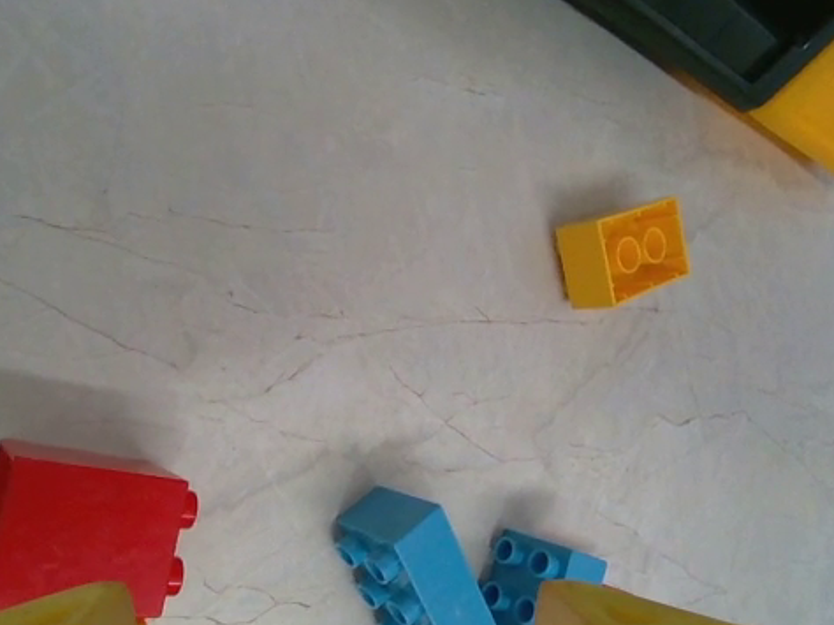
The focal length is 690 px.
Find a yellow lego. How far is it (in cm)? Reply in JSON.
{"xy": [616, 257], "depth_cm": 24.7}
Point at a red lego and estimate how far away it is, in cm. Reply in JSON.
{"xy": [74, 518], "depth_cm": 14.6}
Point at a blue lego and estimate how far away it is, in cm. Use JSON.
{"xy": [398, 541], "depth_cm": 19.0}
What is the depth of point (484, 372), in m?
0.24
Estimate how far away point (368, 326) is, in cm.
22.0
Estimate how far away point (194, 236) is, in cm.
19.1
